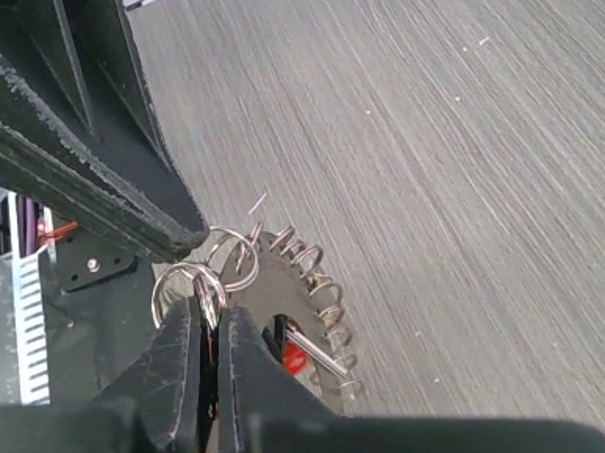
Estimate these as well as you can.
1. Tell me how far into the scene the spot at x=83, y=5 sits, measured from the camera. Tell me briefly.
Its depth is about 169 millimeters.
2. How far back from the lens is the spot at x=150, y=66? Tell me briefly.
Close to 625 millimeters.
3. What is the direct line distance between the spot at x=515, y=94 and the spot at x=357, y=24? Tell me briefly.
Roughly 166 millimeters in a straight line.
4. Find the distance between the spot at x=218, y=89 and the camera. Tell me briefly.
Depth: 588 millimeters.
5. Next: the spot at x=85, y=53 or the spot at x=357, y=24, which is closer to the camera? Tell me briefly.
The spot at x=85, y=53 sits closer.
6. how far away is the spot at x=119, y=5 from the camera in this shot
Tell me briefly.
The camera is 168 millimeters from the spot at x=119, y=5.
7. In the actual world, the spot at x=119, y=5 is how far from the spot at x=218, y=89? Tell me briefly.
About 427 millimeters.
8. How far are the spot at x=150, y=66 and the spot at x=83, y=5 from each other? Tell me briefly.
About 478 millimeters, straight-line.
